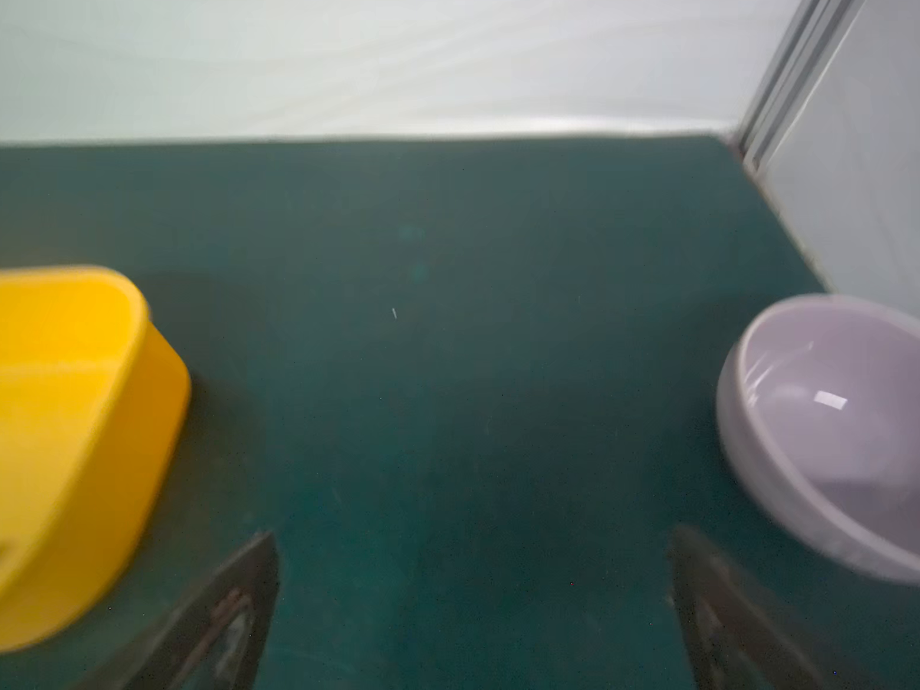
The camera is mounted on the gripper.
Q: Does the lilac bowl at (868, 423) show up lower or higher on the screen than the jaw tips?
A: Higher.
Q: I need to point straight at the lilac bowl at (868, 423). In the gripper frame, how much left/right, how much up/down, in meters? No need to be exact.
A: 0.23 meters right / 0.05 meters down.
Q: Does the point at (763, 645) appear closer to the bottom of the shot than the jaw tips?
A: Yes.
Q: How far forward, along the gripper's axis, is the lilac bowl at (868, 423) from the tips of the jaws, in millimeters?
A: 115 millimeters.
